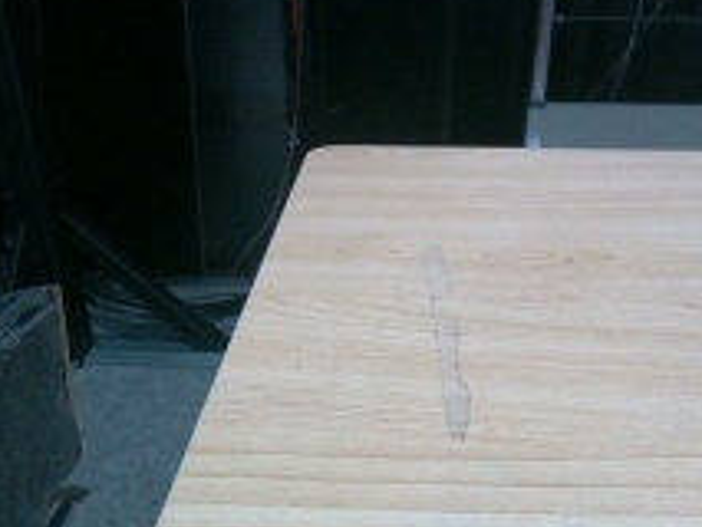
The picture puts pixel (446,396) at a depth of 248 mm.
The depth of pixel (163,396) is 1200 mm.
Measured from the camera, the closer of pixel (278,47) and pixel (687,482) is pixel (687,482).
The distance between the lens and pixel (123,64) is 1247 mm.
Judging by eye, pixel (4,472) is 75 mm from the camera.
